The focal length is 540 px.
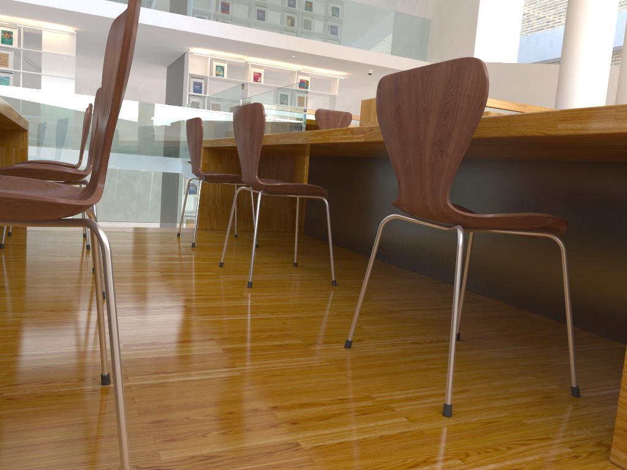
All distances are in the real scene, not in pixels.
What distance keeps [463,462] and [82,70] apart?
1320 centimetres

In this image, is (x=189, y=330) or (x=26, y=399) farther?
(x=189, y=330)

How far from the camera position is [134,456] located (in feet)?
2.72

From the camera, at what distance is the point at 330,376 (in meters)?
1.22

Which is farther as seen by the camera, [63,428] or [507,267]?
[507,267]

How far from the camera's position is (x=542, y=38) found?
7935 mm

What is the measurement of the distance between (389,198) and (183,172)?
151 centimetres

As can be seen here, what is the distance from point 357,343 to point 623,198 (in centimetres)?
96

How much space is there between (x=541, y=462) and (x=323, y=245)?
254 cm

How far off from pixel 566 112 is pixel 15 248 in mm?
2369

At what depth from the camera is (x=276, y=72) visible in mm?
10732

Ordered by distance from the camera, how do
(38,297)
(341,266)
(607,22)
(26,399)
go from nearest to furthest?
1. (26,399)
2. (38,297)
3. (341,266)
4. (607,22)

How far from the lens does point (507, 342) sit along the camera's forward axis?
62.7 inches

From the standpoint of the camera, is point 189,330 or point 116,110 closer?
point 116,110

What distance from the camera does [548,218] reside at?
3.70 feet

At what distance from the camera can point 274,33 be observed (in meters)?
8.47

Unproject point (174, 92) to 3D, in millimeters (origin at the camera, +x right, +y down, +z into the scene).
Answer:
(-2651, -2710, 10335)

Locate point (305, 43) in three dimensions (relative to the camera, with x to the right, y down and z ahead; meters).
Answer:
(-0.13, -3.07, 8.71)

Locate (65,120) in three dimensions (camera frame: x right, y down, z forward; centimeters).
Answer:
(-149, -69, 326)

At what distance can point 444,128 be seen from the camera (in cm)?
110

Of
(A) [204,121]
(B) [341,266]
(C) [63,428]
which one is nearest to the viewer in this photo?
(C) [63,428]

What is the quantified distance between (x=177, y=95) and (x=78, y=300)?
8940mm

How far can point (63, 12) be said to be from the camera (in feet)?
24.3
